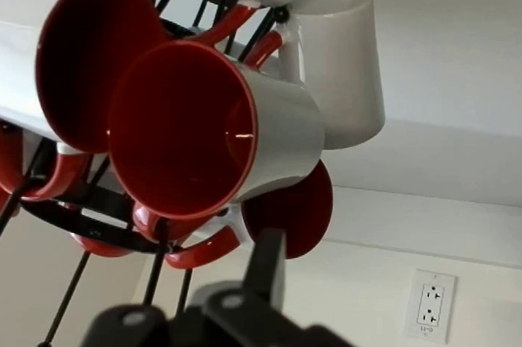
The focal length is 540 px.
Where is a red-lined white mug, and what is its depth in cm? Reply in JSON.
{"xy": [216, 127], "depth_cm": 34.4}
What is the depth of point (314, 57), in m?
0.40
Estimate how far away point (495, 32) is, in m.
0.55
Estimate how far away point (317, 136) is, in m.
0.34
